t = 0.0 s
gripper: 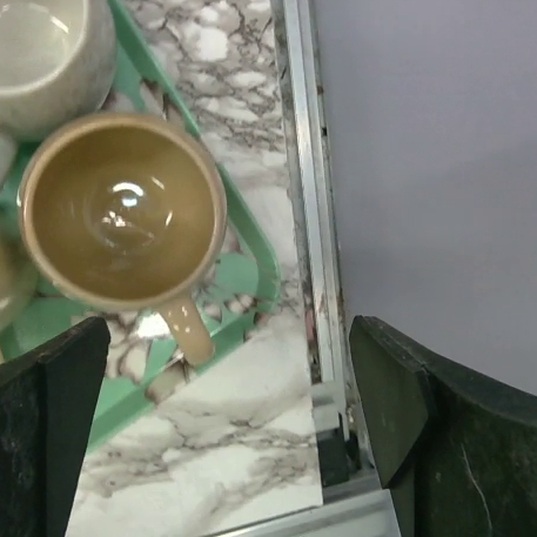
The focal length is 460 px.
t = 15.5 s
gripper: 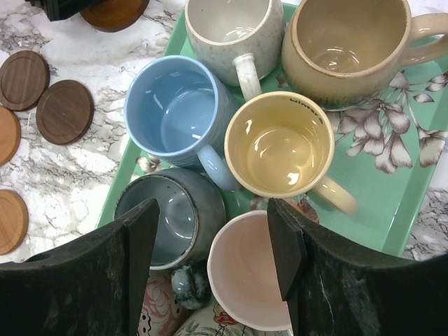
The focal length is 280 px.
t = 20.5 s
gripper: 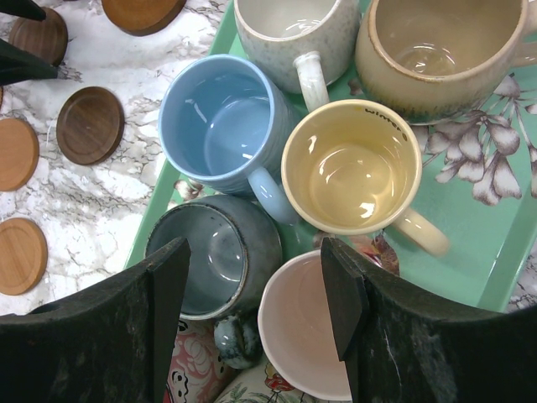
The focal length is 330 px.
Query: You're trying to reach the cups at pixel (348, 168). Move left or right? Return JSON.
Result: {"answer": "right"}
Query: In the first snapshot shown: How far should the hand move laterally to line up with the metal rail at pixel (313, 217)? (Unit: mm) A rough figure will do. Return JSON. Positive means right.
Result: {"right_mm": 56}
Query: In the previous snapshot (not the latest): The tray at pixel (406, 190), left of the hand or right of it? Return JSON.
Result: {"answer": "right"}
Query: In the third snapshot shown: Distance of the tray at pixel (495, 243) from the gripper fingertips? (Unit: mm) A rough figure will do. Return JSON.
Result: {"answer_mm": 212}
